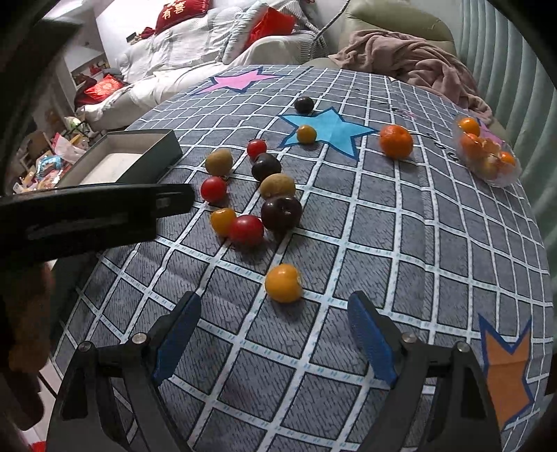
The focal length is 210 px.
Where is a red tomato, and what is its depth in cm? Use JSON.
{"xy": [213, 187], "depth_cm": 16.6}
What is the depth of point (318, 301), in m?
0.125
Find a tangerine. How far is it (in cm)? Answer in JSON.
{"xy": [395, 140], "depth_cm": 17.5}
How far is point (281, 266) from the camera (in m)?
0.122
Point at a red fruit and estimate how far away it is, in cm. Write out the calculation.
Position in the image: (246, 229)
Edges: (230, 227), (263, 232)
Size in the image = √((263 - 230)² + (232 - 227)²) = 33 px
Physical size ≈ 2.3 cm
Distance from the camera = focal length × physical size / size in the image = 210 × 2.3 / 33 = 14.6 cm
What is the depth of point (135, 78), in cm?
149.3
